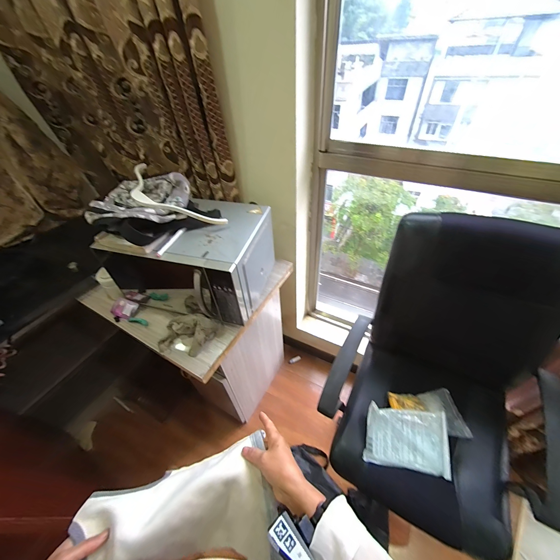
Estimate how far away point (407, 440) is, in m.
0.793
